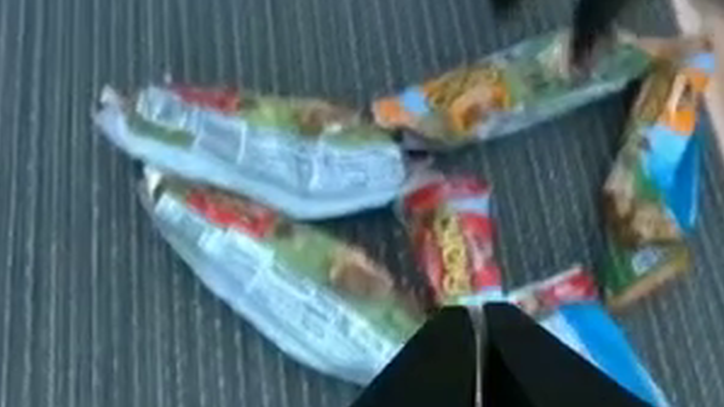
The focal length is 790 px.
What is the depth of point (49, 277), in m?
0.281
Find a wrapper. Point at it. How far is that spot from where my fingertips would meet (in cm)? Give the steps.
Where the fingertips would meet: pixel (483, 343), depth ≈ 11.0 cm
Wrapper: pixel (294, 151), depth ≈ 30.0 cm
Ahead = object depth − fingertip depth = 30.0 − 11.0 = 19.0 cm
Right of the fingertips ≈ -5.4 cm
Down from the fingertips ≈ -4.0 cm
Straight-line distance = √(ahead² + right² + down²) = √(19.0² + (-5.4)² + (-4.0)²) = 20.2 cm
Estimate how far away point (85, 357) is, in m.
0.273
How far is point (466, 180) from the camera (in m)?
0.300
